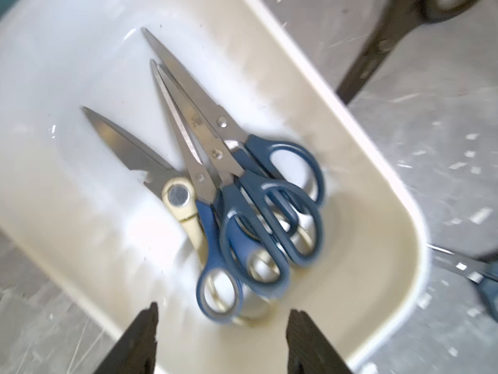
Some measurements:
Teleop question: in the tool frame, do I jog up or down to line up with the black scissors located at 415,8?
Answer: up
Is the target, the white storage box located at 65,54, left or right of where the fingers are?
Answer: left
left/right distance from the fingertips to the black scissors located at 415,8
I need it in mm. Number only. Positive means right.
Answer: +140
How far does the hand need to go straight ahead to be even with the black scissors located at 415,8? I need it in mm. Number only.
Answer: 155
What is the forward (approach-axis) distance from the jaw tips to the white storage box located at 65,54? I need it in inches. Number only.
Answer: 4.4
